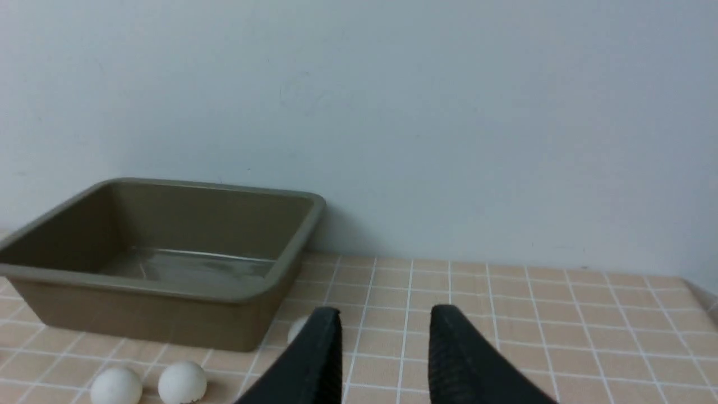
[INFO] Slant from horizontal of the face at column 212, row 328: 77 degrees
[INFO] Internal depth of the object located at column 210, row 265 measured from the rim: 0.09 m
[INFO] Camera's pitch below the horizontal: 26 degrees
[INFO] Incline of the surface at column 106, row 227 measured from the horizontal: 77 degrees
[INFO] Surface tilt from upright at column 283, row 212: 10 degrees
